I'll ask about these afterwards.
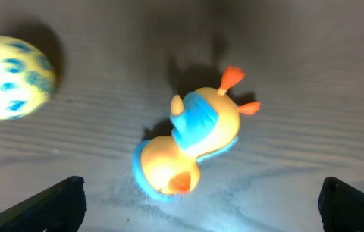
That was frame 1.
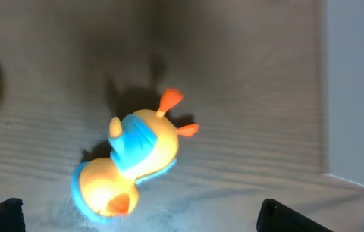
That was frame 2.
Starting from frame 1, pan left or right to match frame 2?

Right.

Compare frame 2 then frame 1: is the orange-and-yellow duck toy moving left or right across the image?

Right.

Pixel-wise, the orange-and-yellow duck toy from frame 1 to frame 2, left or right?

Left.

